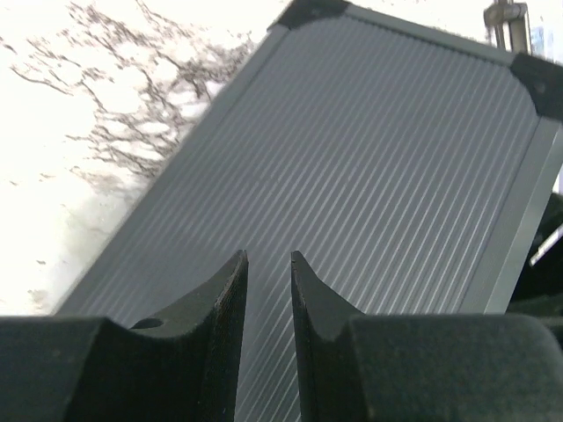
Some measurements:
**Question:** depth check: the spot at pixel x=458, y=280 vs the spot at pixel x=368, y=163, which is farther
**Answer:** The spot at pixel x=368, y=163.

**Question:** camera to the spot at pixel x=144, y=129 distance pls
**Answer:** 28.7 cm.

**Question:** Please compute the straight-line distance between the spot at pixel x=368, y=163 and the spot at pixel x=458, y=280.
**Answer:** 7.9 cm.

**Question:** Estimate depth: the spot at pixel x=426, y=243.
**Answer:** 18.1 cm.

